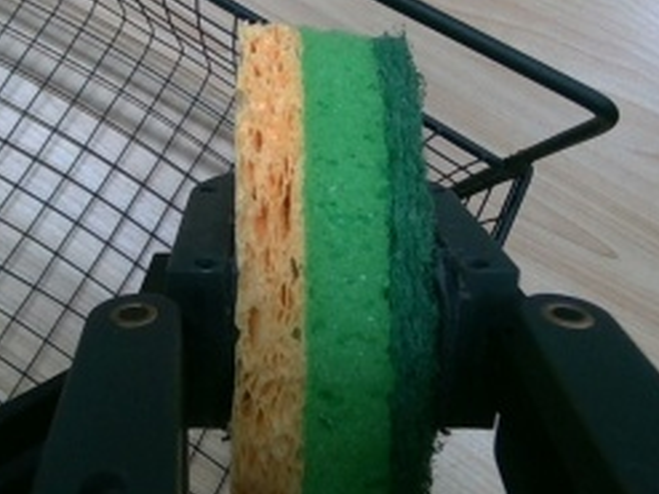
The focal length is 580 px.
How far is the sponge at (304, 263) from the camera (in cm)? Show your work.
Physical span ≈ 2.5 cm
Opposite edges: (237, 263), (426, 265)
Span in pixels = √((426 - 237)² + (265 - 263)²) = 189 px
Depth = focal length · physical span / span in pixels = 580 · 2.5 / 189 = 7.7 cm
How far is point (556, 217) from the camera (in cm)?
23.0
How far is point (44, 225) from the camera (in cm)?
20.9
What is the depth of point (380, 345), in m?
0.075
